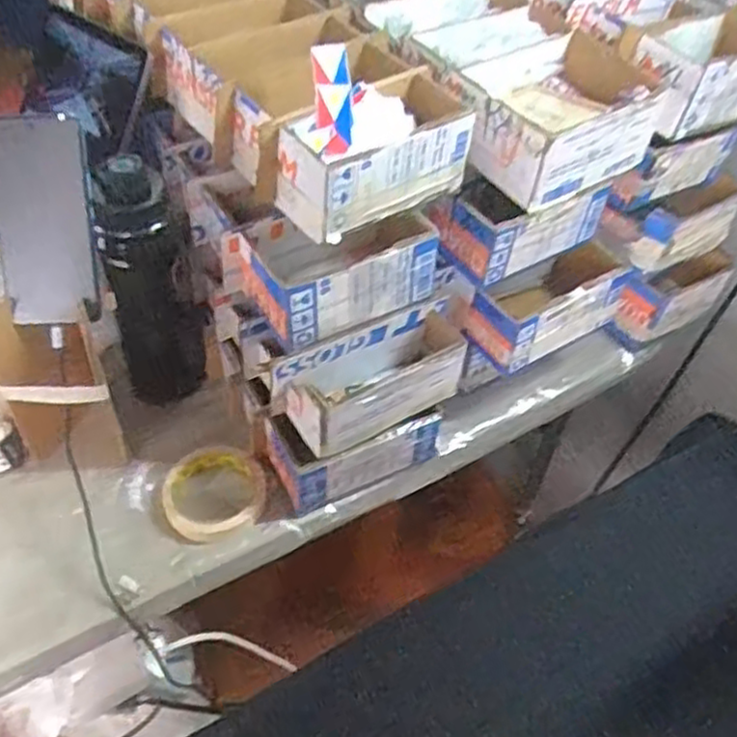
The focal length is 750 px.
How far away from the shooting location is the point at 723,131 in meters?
0.776

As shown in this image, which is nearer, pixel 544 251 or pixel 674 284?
pixel 544 251

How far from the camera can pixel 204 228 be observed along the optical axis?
2.341ft

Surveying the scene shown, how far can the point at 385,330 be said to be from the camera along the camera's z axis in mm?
689

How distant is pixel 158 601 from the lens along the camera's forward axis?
66.8 centimetres

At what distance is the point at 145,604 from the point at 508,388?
0.442 meters

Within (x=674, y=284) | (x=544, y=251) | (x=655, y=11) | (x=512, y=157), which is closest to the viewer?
(x=512, y=157)

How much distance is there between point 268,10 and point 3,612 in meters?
0.634

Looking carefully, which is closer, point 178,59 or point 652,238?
point 178,59

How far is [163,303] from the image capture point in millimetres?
767

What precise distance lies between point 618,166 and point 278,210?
12.89 inches

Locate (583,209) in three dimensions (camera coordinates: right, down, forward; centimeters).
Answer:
(20.7, -15.3, 72.0)

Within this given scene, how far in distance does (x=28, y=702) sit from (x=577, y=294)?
32.64 inches

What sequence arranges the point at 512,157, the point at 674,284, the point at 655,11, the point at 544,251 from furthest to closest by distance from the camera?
the point at 674,284 > the point at 655,11 > the point at 544,251 > the point at 512,157

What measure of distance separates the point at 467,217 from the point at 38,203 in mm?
395

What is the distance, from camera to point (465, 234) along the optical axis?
706mm

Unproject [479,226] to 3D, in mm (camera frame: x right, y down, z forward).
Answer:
(102, -130, 681)

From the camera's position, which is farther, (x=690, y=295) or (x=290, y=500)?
(x=690, y=295)

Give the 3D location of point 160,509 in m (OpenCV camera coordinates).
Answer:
(-0.196, 0.133, 0.701)

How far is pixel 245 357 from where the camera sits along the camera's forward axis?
707 millimetres

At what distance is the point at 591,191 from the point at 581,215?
2.5 cm

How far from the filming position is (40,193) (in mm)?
679

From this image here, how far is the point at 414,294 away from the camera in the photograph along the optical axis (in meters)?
0.676
